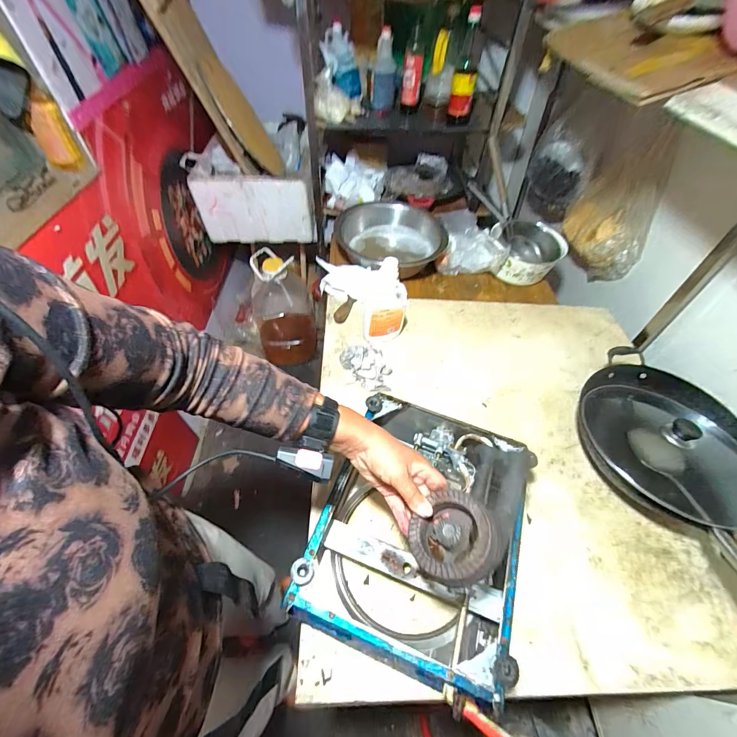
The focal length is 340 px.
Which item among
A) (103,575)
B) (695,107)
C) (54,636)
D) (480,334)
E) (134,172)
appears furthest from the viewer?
(134,172)

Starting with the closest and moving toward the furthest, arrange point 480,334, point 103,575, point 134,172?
point 103,575 → point 480,334 → point 134,172

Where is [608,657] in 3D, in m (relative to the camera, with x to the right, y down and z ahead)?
(0.349, 0.420, 0.499)

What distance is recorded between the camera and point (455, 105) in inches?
46.46

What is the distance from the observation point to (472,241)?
38.73 inches

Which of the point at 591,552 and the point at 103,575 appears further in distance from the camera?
the point at 591,552

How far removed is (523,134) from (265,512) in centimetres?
197.4

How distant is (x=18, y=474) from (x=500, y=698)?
20.55 inches

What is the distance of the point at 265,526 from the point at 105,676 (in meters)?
1.205

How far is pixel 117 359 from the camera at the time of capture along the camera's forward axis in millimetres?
271

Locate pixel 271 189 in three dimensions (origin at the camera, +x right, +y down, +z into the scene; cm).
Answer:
(-35.2, -65.2, 124.6)

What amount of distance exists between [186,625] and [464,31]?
64.18 inches

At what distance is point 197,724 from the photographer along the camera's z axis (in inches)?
12.32

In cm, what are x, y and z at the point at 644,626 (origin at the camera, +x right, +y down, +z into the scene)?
(42.3, 39.5, 52.5)

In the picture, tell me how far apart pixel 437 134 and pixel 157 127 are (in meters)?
0.930

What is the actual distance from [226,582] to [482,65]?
168.2 cm

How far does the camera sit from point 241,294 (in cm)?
173.7

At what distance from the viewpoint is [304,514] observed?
1.339 m

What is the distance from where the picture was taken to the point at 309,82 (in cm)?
123.4

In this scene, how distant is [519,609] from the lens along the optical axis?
1.723ft

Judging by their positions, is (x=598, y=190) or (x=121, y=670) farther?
(x=598, y=190)

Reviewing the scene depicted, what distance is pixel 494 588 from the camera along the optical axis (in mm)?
499

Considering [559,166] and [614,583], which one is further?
[559,166]
